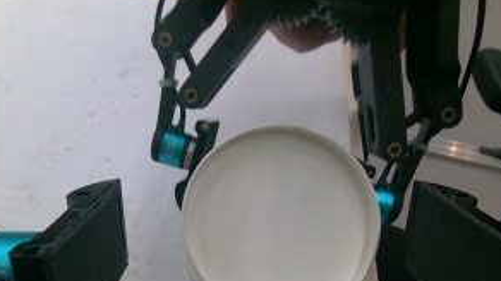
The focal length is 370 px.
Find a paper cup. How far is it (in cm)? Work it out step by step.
Location: (280, 208)
Endpoints: (184, 223), (380, 223)
Apparent span = 380 − 184 = 196 px
Actual span ≈ 5.5 cm
Depth = focal length × actual span / apparent span = 370 × 5.5 / 196 = 10.4 cm
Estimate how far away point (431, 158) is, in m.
1.098
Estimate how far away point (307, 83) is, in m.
0.370
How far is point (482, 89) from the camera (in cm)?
33.3
